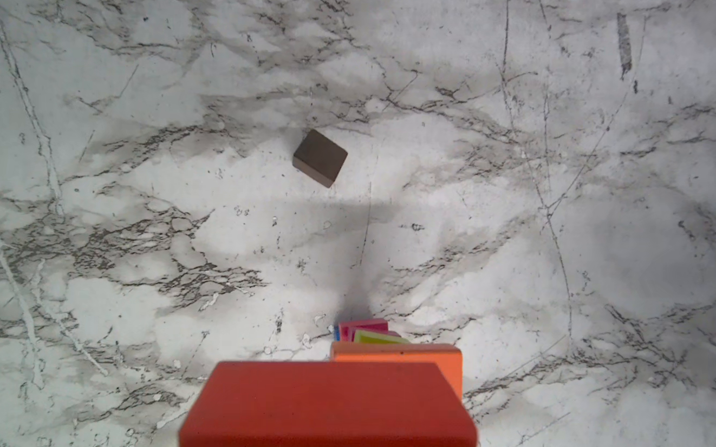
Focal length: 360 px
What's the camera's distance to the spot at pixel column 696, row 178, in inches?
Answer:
About 12.2 inches.
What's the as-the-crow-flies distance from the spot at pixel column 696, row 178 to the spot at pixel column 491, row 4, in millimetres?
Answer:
The distance is about 204 millimetres.
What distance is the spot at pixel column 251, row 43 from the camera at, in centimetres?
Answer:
The depth is 24.6 centimetres.
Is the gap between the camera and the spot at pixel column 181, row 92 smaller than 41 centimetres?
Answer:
yes
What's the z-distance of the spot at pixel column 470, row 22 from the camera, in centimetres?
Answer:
27.9 centimetres.
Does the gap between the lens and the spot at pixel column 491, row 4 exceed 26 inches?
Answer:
no
